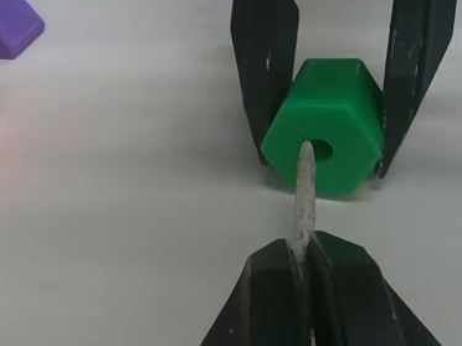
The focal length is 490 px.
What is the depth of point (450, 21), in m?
0.13
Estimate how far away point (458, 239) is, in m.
0.13
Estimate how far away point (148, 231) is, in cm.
13.4
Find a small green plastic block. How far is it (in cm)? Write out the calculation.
Pixel: (329, 108)
Edges: (284, 102), (380, 152)
Span in pixels = √((380 - 284)² + (152 - 102)²) = 108 px
Actual span ≈ 2.8 cm
Depth = focal length · actual span / span in pixels = 490 · 2.8 / 108 = 12.7 cm
